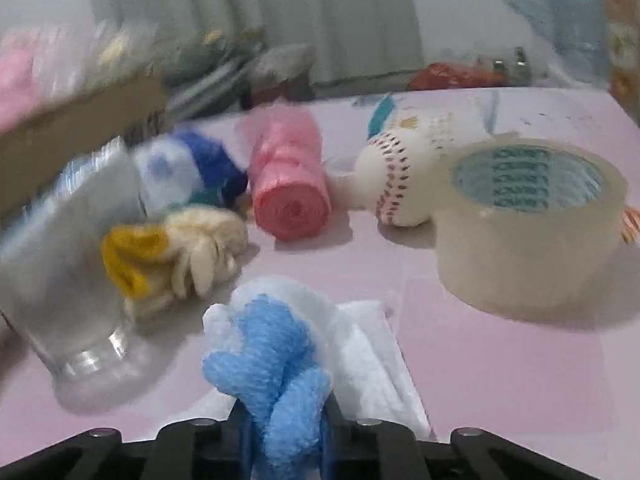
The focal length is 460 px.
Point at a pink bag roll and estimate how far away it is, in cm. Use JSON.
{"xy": [290, 178], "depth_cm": 26.0}
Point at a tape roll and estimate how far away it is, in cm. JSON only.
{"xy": [529, 225], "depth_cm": 16.4}
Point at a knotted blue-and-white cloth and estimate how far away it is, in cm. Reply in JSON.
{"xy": [277, 363], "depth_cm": 12.8}
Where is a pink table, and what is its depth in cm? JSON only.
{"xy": [505, 363], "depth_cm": 16.3}
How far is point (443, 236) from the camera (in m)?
0.21
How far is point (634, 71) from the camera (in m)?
0.64
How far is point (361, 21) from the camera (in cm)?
244.0
